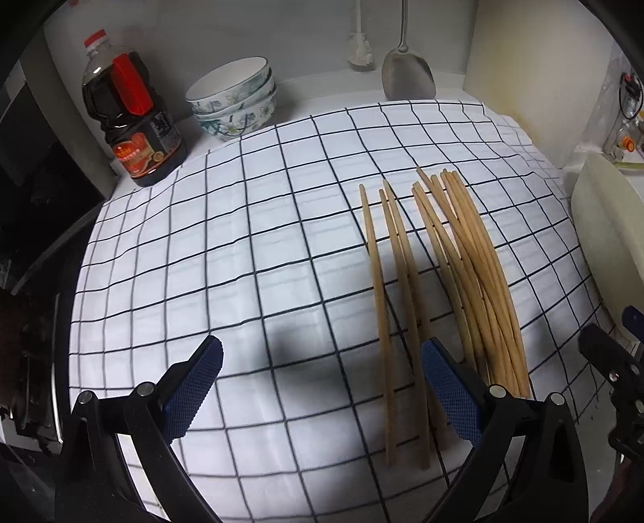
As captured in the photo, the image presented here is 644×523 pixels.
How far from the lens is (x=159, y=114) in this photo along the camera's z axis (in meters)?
0.22

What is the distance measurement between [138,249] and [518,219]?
42.4 cm

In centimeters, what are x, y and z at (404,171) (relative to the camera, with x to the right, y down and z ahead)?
(8.9, -10.4, 24.1)

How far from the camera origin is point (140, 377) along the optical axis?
0.523ft

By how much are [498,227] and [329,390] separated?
0.721ft

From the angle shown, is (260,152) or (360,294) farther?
(260,152)

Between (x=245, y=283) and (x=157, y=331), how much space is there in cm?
9.6

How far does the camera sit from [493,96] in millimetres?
302

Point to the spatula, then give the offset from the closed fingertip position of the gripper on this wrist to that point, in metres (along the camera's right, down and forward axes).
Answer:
(407,77), offset (0.124, -0.314, 0.132)

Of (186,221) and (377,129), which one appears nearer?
(186,221)

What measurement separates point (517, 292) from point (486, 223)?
0.249ft

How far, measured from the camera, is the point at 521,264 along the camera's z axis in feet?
0.59

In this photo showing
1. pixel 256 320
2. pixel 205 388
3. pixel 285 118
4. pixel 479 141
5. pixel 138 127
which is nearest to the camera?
pixel 205 388

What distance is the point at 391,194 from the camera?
22.3 cm

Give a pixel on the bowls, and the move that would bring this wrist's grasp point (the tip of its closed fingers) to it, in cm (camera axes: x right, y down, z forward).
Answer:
(234, 99), offset (-10.1, -22.9, 9.1)

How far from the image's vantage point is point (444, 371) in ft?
0.28

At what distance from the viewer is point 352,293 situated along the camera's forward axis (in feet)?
0.60

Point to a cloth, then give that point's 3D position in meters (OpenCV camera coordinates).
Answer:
(226,258), at (-0.086, -0.010, 0.209)

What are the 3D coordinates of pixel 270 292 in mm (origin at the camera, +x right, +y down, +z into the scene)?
(-40, 18, 190)

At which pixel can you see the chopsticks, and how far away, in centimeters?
[451, 266], 18.5 centimeters

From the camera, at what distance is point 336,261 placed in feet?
0.65
